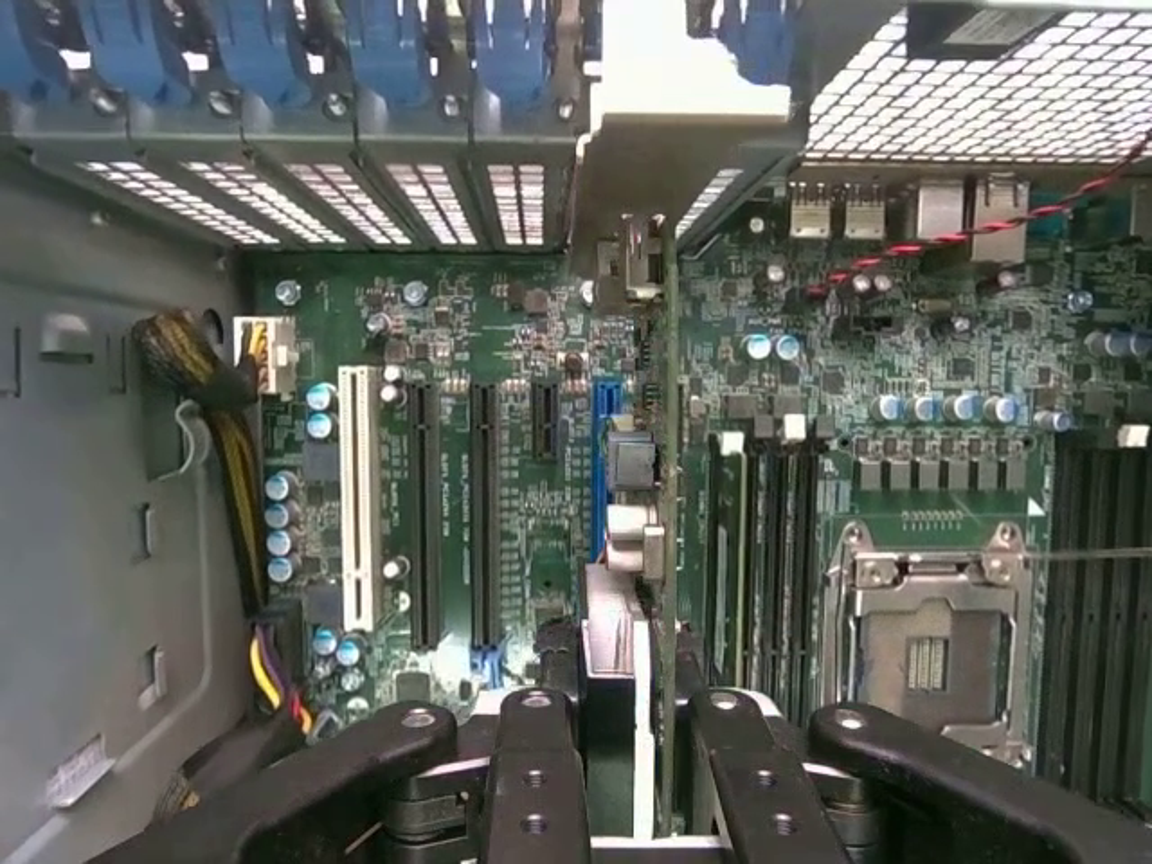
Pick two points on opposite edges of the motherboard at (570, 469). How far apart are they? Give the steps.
Real span: about 27.4 cm
Opposite edges: (265, 455), (1051, 491)
Apparent span = sqrt((1051 - 265)^2 + (491 - 455)^2) = 787 px
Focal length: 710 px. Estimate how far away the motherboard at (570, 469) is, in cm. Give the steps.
Depth = focal length * real span / apparent span = 710 * 27.4 / 787 = 24.7 cm
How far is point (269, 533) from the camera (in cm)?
23.5
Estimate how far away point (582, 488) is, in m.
0.242
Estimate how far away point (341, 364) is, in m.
0.236
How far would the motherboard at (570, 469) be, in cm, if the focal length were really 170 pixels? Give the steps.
Depth = focal length * real span / apparent span = 170 * 27.4 / 787 = 5.9 cm
